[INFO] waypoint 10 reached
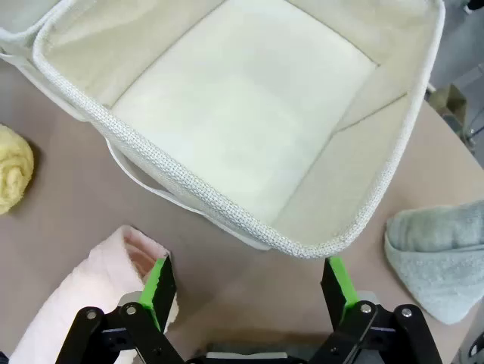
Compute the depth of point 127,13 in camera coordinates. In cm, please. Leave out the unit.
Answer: 17.5
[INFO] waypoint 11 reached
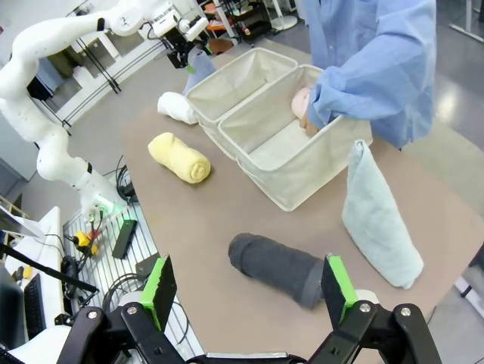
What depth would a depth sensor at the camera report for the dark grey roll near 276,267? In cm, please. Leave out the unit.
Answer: 45.3
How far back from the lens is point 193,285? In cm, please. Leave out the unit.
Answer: 57.1
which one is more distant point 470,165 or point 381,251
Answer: point 470,165
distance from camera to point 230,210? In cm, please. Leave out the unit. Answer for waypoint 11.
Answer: 64.6
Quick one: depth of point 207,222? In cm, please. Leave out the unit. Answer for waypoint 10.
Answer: 25.0
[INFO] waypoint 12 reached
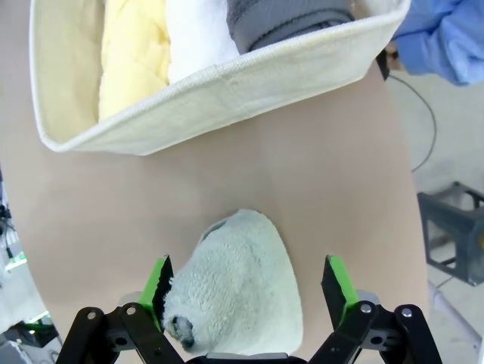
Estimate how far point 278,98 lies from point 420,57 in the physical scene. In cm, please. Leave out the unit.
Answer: 28.0
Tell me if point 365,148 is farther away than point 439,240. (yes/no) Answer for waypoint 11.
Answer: No.
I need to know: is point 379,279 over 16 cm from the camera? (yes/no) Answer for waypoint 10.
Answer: Yes.
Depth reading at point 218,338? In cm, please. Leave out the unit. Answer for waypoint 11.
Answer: 48.5
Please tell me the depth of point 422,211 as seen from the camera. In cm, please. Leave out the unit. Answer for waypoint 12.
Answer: 98.5
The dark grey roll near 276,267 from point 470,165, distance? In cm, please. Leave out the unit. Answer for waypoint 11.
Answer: 160.3
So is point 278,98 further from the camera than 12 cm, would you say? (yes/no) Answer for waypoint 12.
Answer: Yes.
